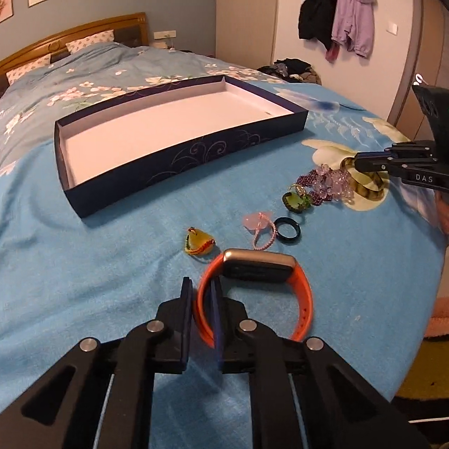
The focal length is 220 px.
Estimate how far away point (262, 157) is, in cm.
21.2
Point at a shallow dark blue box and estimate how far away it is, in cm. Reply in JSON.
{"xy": [182, 159], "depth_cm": 18.4}
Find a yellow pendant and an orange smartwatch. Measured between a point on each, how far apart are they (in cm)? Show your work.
Yellow pendant: at (198, 243), depth ≈ 14.1 cm
Orange smartwatch: at (257, 269), depth ≈ 12.0 cm
Difference in the image plane ≈ 3.6 cm
Depth difference = 14.1 − 12.0 = 2.1 cm
Straight-line distance = √(difference in the image plane² + depth difference²) = √(3.6² + 2.1²) = 4.2 cm
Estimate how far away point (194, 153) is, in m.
0.187
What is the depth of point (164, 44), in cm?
167.1
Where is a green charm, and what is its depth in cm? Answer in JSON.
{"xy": [296, 202], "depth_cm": 16.6}
